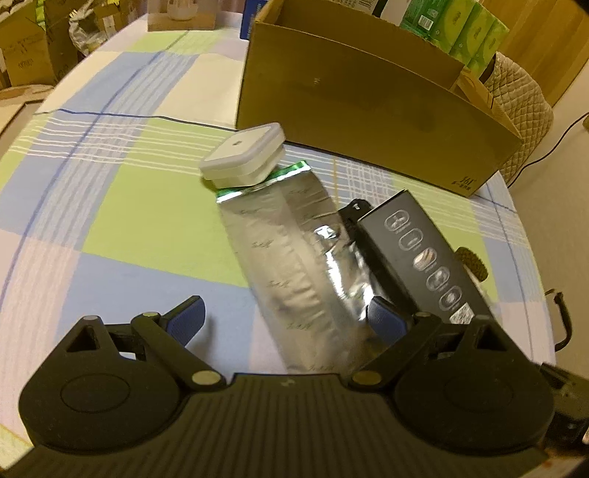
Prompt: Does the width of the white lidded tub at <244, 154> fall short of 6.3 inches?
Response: Yes.

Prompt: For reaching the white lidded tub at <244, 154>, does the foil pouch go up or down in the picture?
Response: Up.

